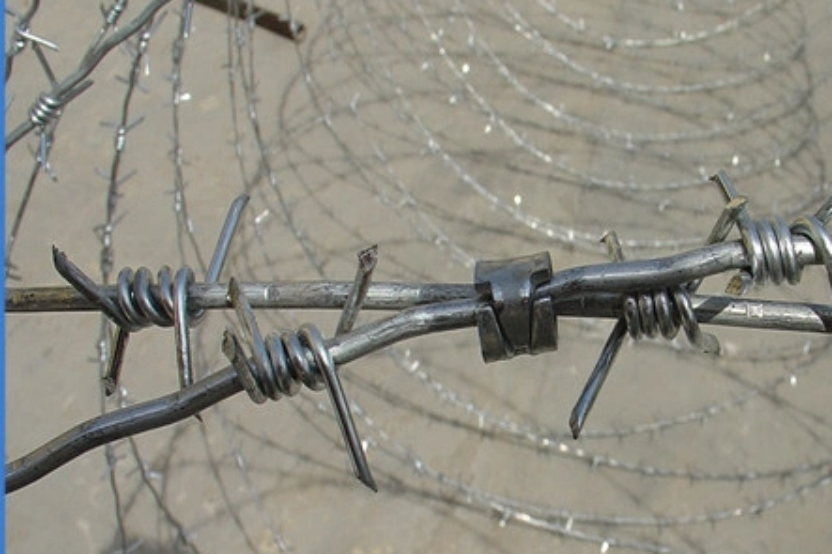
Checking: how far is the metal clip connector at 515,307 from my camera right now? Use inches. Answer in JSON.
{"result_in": 7.8}

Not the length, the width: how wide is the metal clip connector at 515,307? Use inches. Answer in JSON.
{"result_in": 0.4}

